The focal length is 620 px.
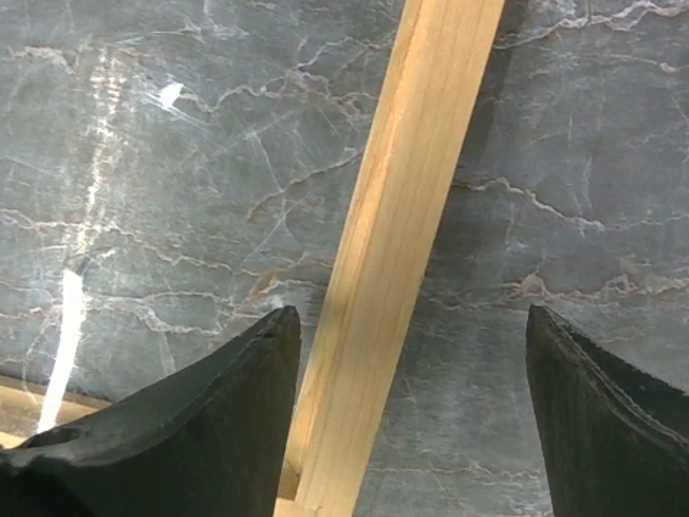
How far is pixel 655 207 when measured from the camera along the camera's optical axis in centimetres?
15.1

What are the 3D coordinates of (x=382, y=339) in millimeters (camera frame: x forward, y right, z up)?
(148, 9, -19)

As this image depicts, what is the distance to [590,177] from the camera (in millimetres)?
151

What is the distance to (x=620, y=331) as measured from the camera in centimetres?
15.9

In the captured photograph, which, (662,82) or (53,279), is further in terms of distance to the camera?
(53,279)

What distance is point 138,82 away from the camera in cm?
15.6

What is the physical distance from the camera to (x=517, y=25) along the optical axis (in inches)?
5.72

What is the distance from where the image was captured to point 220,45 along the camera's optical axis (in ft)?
0.50

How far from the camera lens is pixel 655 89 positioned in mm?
145

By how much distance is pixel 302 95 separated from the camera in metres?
0.15

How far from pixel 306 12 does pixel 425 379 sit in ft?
0.32

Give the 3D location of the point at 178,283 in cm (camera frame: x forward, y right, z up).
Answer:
(16.5, -4.2, -0.6)

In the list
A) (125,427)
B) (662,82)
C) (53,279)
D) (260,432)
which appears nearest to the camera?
(125,427)

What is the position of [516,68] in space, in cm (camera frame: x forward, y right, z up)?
(14.7, 4.2, 4.7)

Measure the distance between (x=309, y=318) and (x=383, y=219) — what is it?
38mm

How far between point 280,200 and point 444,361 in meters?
0.06

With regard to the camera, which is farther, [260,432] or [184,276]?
[184,276]

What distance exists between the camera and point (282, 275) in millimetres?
163

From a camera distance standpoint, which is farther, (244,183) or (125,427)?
(244,183)

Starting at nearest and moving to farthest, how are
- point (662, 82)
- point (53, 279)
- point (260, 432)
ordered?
1. point (260, 432)
2. point (662, 82)
3. point (53, 279)

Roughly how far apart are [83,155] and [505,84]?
10.6 cm
